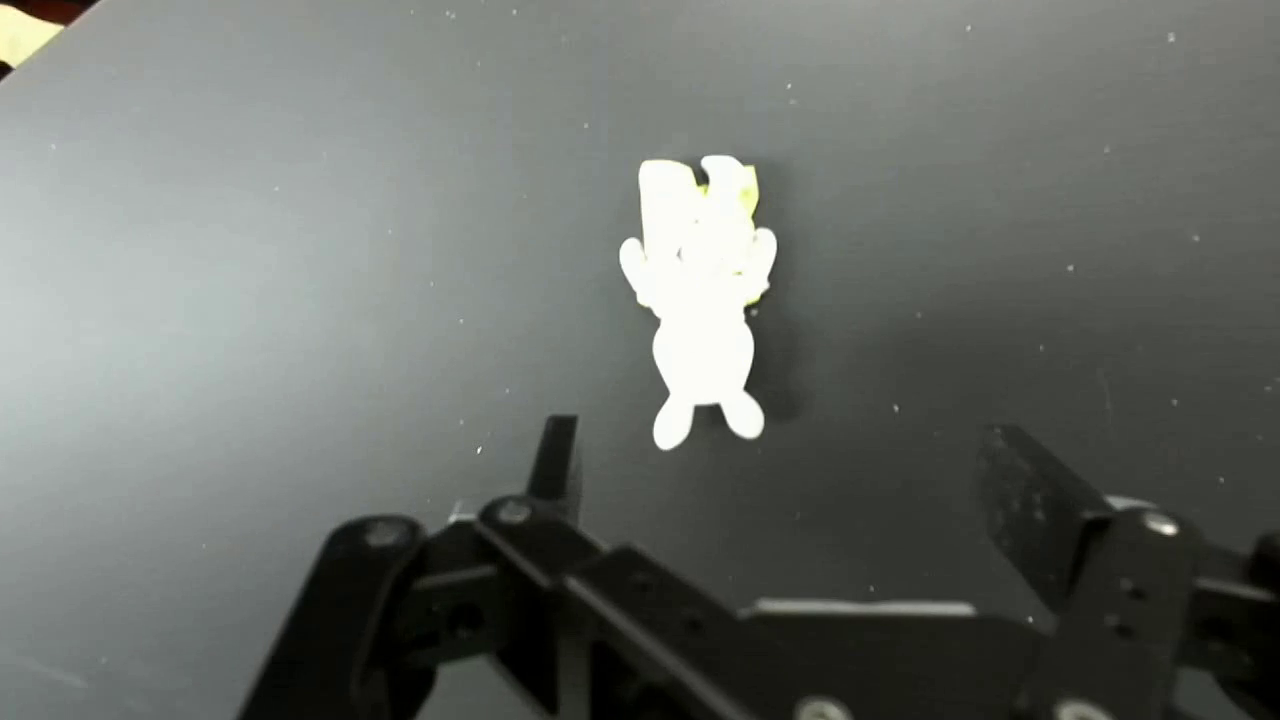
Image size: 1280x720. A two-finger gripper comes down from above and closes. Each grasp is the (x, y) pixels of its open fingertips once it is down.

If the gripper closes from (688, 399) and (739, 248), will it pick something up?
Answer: No

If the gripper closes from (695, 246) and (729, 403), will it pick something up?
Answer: No

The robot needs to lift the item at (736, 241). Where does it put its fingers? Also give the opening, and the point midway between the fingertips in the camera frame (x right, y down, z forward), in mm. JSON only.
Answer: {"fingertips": [[636, 346], [793, 306]], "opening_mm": 58, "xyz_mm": [24, -13, 260]}

